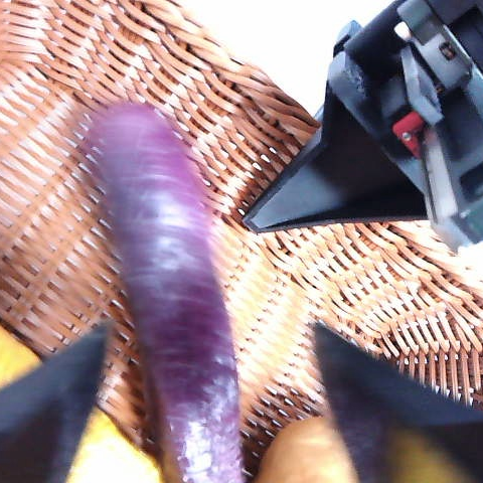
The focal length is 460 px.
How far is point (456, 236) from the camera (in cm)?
10.2
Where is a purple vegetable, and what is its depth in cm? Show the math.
Position in the image: (153, 188)
Edge pixels: (130, 304), (217, 285)
Apparent size = √((217 - 130)² + (304 - 285)²) = 89 px
True size ≈ 3.0 cm
Depth = focal length × true size / apparent size = 460 × 3.0 / 89 = 15.5 cm
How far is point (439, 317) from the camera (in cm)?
20.8
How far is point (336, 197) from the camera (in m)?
0.172
